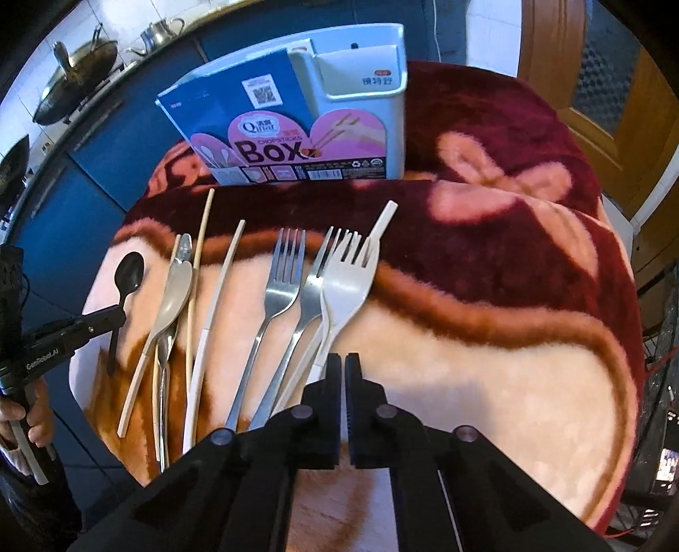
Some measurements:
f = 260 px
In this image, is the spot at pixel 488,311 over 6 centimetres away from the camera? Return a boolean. true
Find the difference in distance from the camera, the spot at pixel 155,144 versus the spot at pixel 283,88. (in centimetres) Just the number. 30.5
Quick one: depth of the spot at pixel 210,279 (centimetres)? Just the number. 17.6
